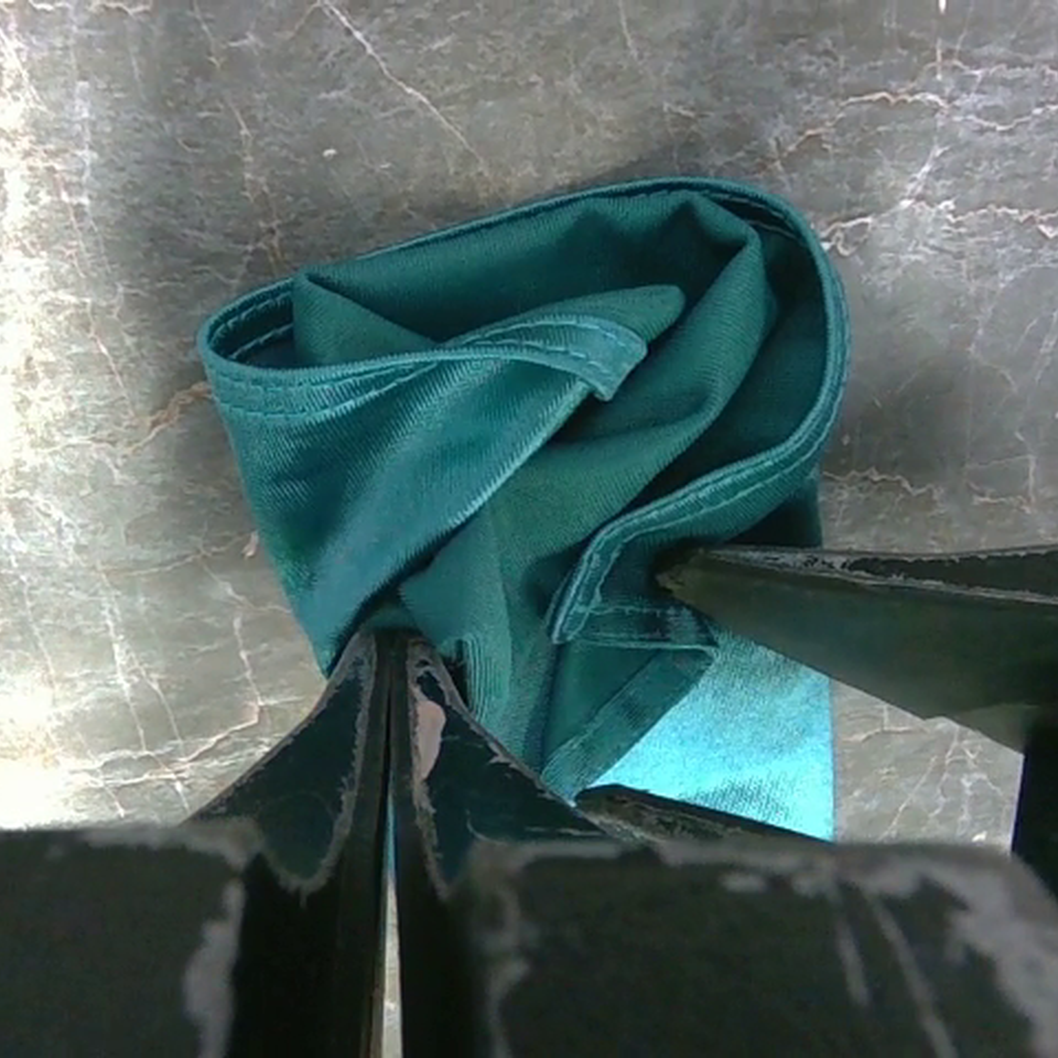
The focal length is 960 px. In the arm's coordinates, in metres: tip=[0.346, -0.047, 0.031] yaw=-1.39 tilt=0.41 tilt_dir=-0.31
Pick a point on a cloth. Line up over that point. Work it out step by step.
Cloth: pixel (527, 395)
Spot straight below the gripper: (366, 578)
Error right in the image ≈ 0.019 m
Error up in the image ≈ 0.042 m
Image right, in the arm's axes = (cos(yaw), sin(yaw)) = (cos(-1.39), sin(-1.39)) = (0.180, -0.984)
Image up, in the arm's axes = (-sin(yaw), cos(yaw)) = (0.984, 0.180)
Move = error right × image right + error up × image up = 0.019 × (0.180, -0.984) + 0.042 × (0.984, 0.180) = (0.045, -0.011) m
Target = tip + move = (0.346, -0.047) + (0.045, -0.011) = (0.391, -0.058) m
Length of the move = √(0.045² + (-0.011)²) = 0.046 m
Lined up already (within 0.02 m)? 0.046 ≥ 0.02, so no
